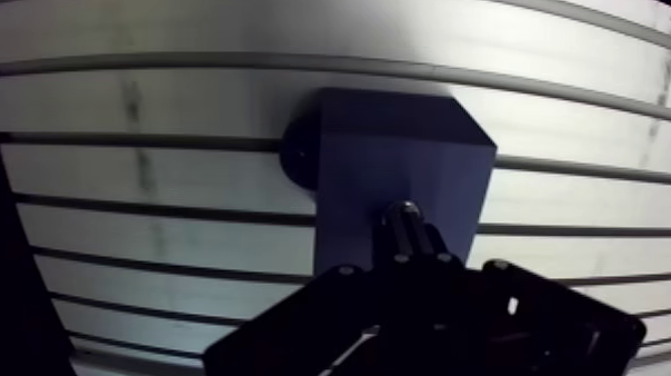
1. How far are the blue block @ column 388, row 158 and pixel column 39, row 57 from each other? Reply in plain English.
Straight line: 221 mm.
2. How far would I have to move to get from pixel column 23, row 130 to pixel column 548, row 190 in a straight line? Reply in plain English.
Best guess: 360 mm.
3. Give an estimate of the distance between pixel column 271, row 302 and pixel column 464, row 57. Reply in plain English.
It comes to 213 mm.
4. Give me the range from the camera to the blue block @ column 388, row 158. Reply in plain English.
Roughly 171 mm from the viewpoint.
